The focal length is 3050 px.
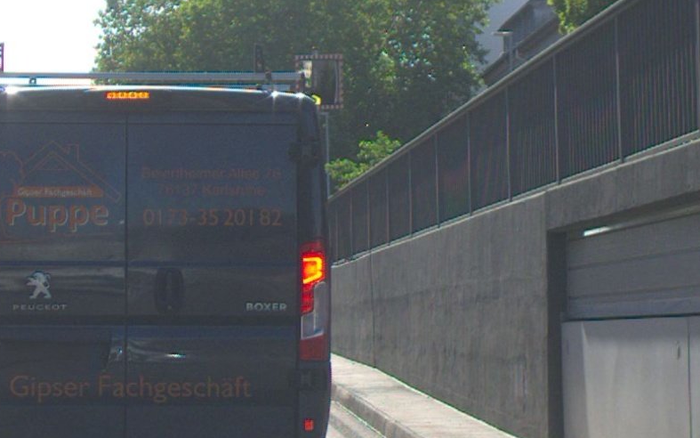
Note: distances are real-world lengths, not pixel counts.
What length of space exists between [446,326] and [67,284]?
36.8 ft

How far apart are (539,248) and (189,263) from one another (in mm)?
5185

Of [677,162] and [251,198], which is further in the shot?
[677,162]

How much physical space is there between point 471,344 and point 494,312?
1416 millimetres

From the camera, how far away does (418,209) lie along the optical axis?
31416 mm

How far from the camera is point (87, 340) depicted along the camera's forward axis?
14434mm

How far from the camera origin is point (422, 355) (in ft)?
90.9

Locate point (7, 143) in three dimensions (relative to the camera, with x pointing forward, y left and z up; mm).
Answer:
(14384, 1621, 353)

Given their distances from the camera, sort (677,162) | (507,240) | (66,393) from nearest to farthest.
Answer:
(66,393) < (677,162) < (507,240)

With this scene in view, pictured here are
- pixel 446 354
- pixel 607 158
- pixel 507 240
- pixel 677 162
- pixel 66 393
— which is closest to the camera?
pixel 66 393

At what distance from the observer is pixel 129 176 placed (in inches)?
567

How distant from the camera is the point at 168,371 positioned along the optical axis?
1441 centimetres

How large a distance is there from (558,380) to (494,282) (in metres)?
3.45

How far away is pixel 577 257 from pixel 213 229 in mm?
3796

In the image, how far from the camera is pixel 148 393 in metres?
14.4

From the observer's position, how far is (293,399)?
14.5 m

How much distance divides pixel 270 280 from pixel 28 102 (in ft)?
4.70

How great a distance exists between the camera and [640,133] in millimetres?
17626

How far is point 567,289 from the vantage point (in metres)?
18.1

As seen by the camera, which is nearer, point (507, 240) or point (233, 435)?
point (233, 435)

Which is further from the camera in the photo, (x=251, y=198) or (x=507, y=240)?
(x=507, y=240)

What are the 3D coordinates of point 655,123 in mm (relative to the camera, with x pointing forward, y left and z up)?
(17039, -1691, 524)

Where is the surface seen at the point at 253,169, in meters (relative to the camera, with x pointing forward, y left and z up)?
(14.48, 0.46, 0.23)
